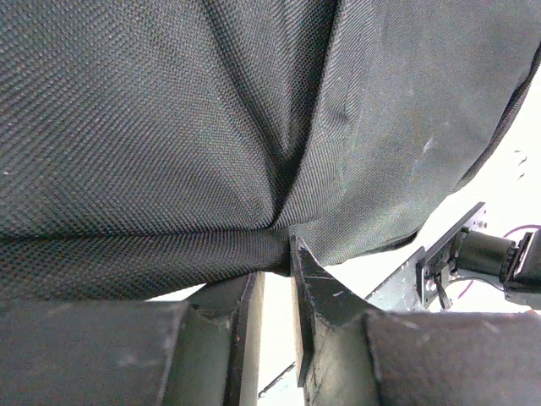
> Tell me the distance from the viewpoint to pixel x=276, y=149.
I'd estimate 134 mm.
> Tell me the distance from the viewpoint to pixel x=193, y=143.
I'd estimate 110 mm.
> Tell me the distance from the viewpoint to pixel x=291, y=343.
I'd estimate 255 mm.
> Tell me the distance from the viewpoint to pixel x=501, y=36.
I'd estimate 232 mm.
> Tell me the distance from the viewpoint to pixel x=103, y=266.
I'd estimate 91 mm.
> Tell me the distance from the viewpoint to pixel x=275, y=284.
I'd estimate 228 mm.
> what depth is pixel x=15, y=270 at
The depth is 80 mm.
